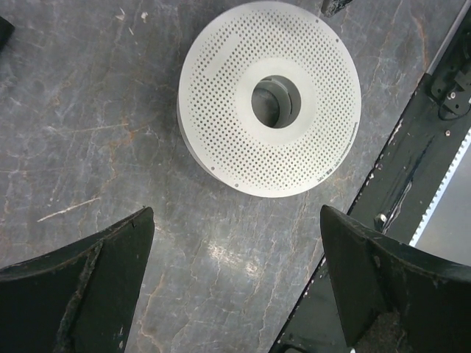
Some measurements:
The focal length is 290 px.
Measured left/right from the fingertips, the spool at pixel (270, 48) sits 3 cm right.
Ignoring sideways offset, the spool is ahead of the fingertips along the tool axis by 21 cm.
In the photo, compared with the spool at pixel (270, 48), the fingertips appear lower.
